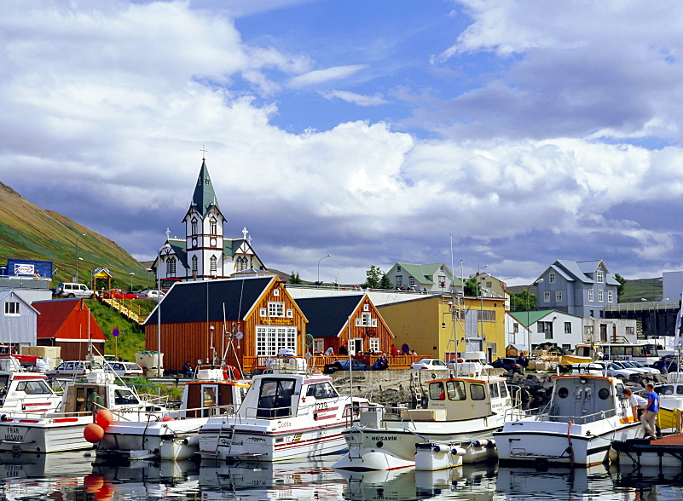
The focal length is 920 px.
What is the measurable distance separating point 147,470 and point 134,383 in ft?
74.4

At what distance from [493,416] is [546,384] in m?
32.1

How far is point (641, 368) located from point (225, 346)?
114ft

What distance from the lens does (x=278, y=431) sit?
2994 centimetres

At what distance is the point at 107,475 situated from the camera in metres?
29.0

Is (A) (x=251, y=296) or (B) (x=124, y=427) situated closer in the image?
(B) (x=124, y=427)

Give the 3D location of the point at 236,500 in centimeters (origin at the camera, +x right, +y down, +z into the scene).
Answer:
(-276, 659, 2436)

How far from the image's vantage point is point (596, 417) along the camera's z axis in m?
30.8

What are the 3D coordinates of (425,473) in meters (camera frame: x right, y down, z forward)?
(2.60, 6.88, 28.61)

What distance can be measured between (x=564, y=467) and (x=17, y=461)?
1852 cm

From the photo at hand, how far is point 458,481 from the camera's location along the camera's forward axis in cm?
2762

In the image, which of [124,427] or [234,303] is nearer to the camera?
[124,427]

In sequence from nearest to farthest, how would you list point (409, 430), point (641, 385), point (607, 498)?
point (607, 498) < point (409, 430) < point (641, 385)

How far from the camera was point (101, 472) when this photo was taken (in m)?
29.6

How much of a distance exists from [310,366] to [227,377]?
33.2 feet

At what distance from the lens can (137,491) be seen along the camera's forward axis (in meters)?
25.9

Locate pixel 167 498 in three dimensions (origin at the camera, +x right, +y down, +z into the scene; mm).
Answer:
(-4622, 6604, 24527)

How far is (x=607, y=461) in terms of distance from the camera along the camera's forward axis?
29723 mm

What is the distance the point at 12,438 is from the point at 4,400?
3348 millimetres

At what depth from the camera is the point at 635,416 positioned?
32.7 m

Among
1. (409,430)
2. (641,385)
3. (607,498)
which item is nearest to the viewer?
(607,498)

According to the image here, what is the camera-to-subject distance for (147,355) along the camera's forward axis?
64627mm

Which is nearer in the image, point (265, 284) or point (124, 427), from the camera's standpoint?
point (124, 427)
